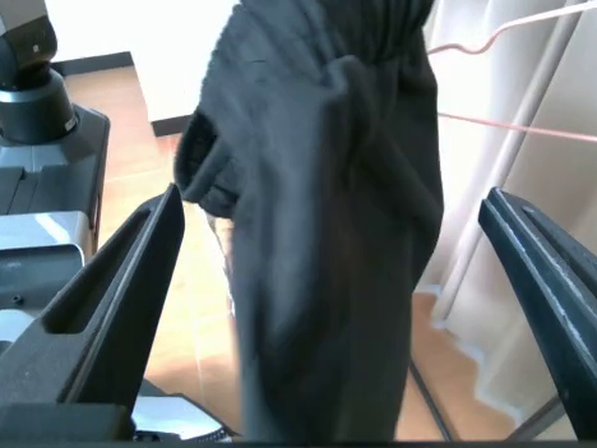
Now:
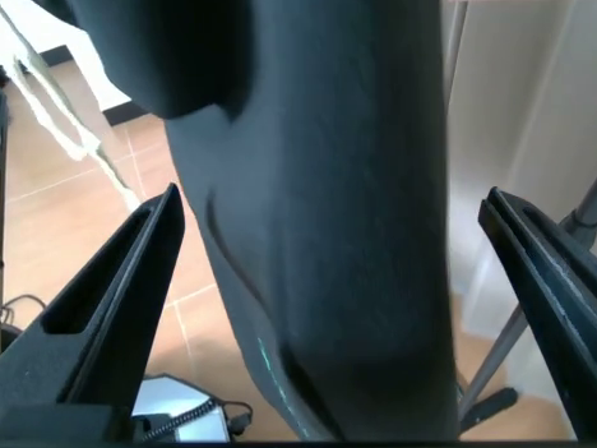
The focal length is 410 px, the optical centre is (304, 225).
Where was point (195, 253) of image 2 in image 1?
[219, 275]
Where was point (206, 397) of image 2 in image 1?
[216, 424]
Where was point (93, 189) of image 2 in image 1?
[131, 195]
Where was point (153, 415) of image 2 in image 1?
[164, 433]
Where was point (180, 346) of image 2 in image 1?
[192, 367]
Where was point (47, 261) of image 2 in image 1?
hidden
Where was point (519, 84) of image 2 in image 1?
[567, 184]
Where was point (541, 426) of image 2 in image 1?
out of view
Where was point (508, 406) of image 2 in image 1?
out of view
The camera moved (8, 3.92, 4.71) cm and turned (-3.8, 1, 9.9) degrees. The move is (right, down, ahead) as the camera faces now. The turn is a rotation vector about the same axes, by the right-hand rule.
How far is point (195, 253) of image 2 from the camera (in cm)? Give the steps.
Match in image 1: (219, 275)
Lens distortion: small
With the camera's turn undone = (219, 275) rotated by (3.8, -1, -9.9) degrees = (220, 262)
Parallax in x = 220 − 195 = 25 px
Pixels from centre = 220 − 304 = -84 px
Depth = (focal length × move right − pixels from centre × move ahead) / parallax = (410 × 8 − (-84) × 4.71) / 25 = (3280 − (-395.64)) / 25 = 3675.64 / 25 = 147.0 cm
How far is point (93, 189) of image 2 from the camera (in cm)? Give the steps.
Match in image 1: (131, 195)
Lens distortion: small
With the camera's turn undone = (131, 195) rotated by (3.8, -1, -9.9) degrees = (117, 199)
Parallax in x = 117 − 93 = 24 px
Pixels from centre = 117 − 304 = -187 px
Depth = (focal length × move right − pixels from centre × move ahead) / parallax = (410 × 8 − (-187) × 4.71) / 24 = (3280 − (-880.77)) / 24 = 4160.77 / 24 = 173.4 cm
